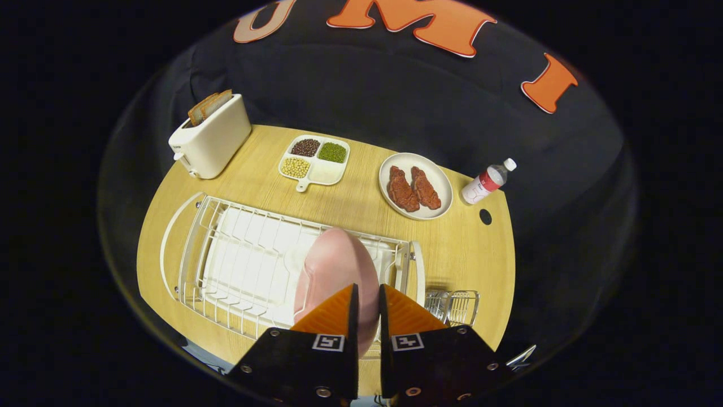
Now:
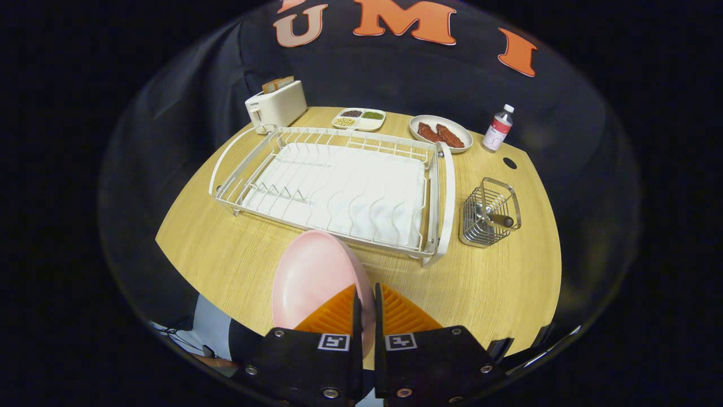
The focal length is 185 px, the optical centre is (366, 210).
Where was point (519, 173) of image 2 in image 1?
[493, 228]
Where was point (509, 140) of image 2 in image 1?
hidden
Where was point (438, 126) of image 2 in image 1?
[414, 173]
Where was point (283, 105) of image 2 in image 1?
[214, 141]
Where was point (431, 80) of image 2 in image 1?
[417, 103]
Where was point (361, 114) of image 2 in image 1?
[318, 148]
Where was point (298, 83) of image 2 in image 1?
[238, 100]
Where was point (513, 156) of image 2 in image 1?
[491, 207]
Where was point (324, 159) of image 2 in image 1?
[272, 242]
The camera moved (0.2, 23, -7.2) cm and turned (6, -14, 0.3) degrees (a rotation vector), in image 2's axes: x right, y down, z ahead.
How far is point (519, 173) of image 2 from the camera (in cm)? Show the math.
Same point in image 1: (493, 228)
Lens distortion: too large to triangulate
Estimated depth: about 40.4 cm
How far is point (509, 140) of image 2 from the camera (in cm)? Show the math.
Same point in image 1: hidden, so can't triangulate
Estimated depth: about 50.3 cm
